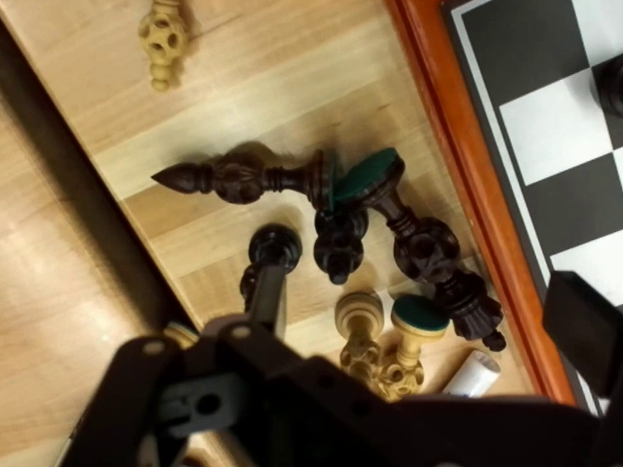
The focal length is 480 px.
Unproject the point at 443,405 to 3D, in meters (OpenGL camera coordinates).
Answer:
(0.026, -0.034, -0.092)

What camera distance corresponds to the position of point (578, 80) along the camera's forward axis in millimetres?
199

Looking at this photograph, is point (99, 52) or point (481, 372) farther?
point (481, 372)

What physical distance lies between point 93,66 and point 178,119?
4.6 centimetres

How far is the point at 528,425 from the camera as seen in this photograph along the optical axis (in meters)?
0.086

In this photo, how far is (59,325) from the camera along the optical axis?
0.292m

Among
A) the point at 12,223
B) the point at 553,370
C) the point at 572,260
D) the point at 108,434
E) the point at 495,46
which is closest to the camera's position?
the point at 108,434

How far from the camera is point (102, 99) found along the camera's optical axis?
241 mm

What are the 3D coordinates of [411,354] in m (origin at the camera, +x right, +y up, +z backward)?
(0.054, -0.065, -0.252)

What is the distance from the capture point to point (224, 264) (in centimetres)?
26.8

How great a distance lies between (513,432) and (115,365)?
0.080 meters

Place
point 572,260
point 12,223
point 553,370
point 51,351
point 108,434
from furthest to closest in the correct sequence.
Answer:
point 51,351
point 12,223
point 553,370
point 572,260
point 108,434

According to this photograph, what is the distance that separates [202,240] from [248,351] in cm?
16.4

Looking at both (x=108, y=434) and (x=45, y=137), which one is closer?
(x=108, y=434)

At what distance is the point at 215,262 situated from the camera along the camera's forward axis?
26.8cm

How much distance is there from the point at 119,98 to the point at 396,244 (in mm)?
155

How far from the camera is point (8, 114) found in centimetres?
25.1

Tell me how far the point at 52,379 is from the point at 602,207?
0.329 meters

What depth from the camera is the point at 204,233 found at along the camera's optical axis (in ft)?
0.861

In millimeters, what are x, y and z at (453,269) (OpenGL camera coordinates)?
(69, -18, -229)

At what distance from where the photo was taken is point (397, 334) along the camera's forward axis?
0.267 m

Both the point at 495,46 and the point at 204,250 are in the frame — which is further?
the point at 204,250

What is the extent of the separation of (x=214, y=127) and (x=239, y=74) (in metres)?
0.029
